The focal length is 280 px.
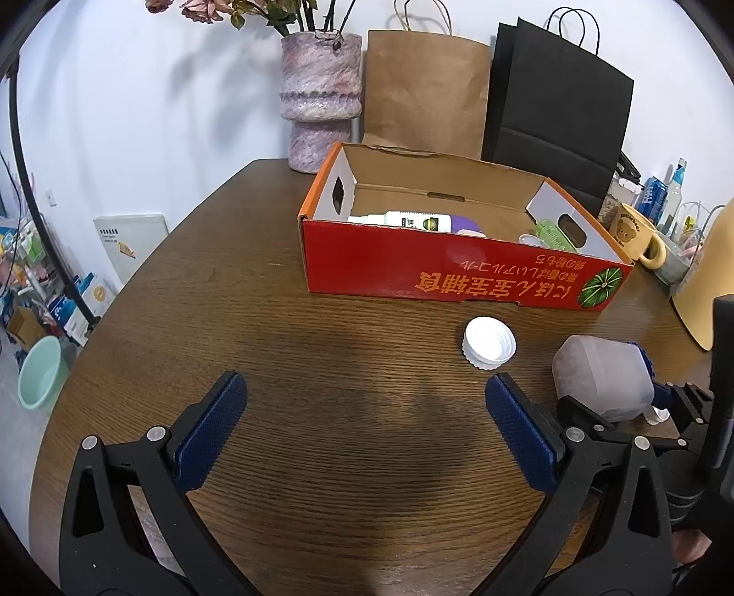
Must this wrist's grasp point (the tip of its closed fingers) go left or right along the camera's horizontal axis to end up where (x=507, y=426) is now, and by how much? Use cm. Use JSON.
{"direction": "right", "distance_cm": 5.2}

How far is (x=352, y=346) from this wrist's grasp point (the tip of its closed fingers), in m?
0.07

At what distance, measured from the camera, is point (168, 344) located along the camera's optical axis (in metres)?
0.18

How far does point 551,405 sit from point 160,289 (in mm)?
351

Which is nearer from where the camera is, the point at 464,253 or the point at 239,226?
the point at 464,253

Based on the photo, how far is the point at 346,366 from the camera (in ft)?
0.60

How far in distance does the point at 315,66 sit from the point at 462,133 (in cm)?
24.9

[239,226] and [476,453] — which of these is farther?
[239,226]

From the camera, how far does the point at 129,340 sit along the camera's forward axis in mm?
176

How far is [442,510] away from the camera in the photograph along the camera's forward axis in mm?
116

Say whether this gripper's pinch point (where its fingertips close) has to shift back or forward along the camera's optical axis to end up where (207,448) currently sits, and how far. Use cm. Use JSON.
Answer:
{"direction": "back", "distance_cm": 6.4}

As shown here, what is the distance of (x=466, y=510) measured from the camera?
11.4 centimetres

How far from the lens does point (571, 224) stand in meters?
0.29

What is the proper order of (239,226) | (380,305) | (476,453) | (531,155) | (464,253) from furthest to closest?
(531,155) > (239,226) > (380,305) > (464,253) > (476,453)

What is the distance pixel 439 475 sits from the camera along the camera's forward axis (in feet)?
0.43

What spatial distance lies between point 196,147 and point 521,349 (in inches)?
27.43

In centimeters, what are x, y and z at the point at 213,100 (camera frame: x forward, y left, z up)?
(42.3, 31.5, 39.5)

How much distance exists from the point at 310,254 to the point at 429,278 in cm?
9.0

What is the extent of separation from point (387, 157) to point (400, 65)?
178 mm

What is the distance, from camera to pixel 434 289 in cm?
22.1

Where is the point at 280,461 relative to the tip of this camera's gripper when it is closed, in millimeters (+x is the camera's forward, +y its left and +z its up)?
(2, 47, -61)

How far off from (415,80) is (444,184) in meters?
0.18

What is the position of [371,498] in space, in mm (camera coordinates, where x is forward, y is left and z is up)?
(122, -4, -111)

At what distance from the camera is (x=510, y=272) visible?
203mm

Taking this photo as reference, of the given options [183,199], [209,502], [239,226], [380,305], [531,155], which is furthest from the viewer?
[183,199]

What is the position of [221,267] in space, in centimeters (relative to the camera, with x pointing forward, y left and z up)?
(25.0, 14.0, 2.3)
